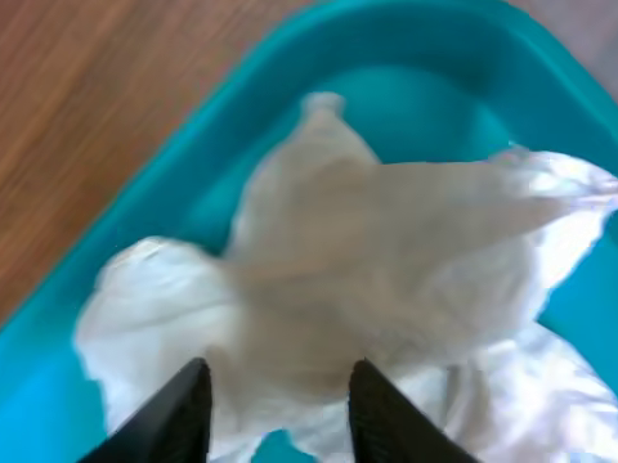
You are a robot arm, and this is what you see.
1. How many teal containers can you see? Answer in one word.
One
2. How far apart are the point at 272,297 and the spot at 386,257 in real space, point to point?
approx. 1.2 inches
3. Measure the straight-line distance from the point at 39,337 to the point at 563,354.
approx. 5.9 inches
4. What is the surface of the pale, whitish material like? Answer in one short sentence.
It looks crumpled and creased, with shiny patches in places.
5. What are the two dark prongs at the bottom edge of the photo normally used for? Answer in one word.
Gripping
